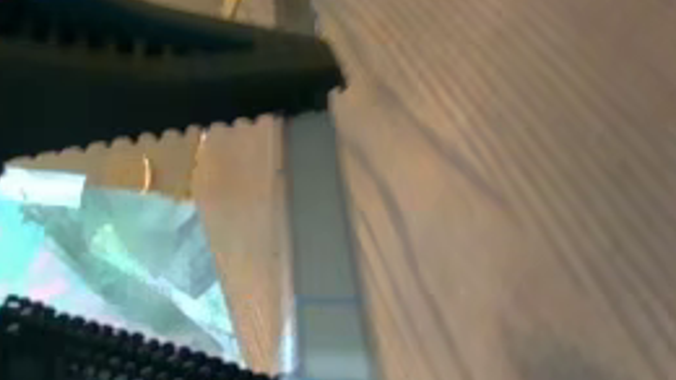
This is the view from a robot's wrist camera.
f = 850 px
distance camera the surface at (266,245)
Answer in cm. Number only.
61.0
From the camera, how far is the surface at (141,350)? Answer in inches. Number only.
7.4
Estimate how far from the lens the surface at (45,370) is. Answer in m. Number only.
0.179
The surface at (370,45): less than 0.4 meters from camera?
No
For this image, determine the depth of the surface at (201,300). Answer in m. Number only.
0.921
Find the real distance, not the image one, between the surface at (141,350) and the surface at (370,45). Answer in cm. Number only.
33.2
